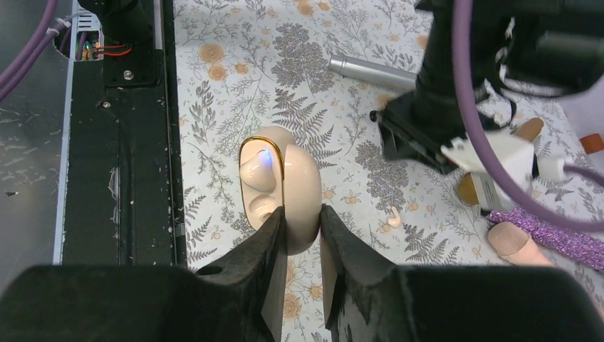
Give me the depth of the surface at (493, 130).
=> 29.5 centimeters.
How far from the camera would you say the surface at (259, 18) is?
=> 54.4 centimeters.
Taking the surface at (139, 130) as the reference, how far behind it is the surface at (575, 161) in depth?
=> 12.4 centimeters.
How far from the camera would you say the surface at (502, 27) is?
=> 21.6 centimeters.
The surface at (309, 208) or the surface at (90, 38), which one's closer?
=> The surface at (309, 208).
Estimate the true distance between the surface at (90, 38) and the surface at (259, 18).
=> 27.0 centimeters.
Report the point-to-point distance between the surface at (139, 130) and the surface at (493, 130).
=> 43.3 centimeters.
